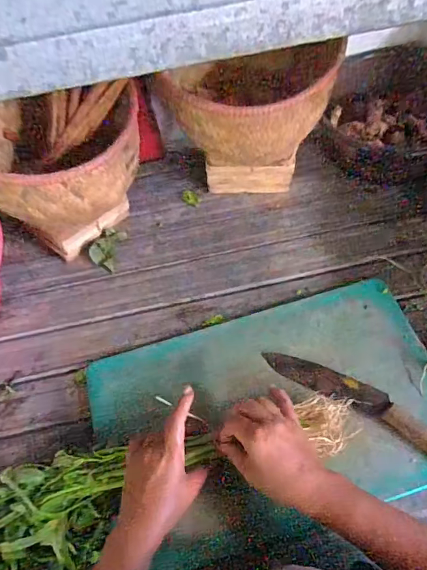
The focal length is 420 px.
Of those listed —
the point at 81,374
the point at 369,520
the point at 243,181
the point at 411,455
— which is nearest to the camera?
the point at 369,520

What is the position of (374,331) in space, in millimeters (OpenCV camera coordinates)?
(223, 69, 552)

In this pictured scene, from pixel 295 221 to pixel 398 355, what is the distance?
29.4 cm

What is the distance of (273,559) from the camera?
36.4 cm

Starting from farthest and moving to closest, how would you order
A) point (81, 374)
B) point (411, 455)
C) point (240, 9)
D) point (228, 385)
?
point (81, 374) > point (228, 385) > point (411, 455) > point (240, 9)

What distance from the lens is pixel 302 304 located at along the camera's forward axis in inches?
22.81

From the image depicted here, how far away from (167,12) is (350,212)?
53.8cm

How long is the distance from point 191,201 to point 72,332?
308 millimetres

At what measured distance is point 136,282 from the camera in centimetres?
68.8

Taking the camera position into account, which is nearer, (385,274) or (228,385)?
(228,385)

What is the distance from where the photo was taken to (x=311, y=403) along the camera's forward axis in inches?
18.15

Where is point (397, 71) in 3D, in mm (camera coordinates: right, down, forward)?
(322, -348, 779)

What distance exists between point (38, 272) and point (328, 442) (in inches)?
20.91

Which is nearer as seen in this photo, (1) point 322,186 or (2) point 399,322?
(2) point 399,322

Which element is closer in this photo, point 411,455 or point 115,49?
point 115,49

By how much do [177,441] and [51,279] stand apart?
15.64 inches

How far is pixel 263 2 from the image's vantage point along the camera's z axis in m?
0.226

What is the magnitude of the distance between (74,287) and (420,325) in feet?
1.725

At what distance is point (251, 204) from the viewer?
74.7cm

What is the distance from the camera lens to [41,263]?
735 millimetres

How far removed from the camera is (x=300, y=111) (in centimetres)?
59.8

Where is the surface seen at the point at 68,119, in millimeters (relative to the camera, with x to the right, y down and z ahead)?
(-191, -208, 652)

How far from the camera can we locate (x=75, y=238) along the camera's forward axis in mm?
726
